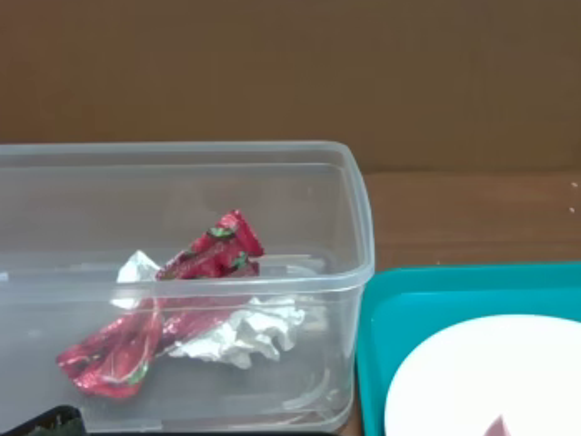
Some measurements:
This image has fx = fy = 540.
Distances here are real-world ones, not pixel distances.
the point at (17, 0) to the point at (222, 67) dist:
20.6 cm
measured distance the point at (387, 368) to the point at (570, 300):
16.0 cm
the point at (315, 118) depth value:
60.1 cm
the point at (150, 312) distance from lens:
25.3 cm
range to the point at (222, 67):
58.4 cm
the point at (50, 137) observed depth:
64.1 cm
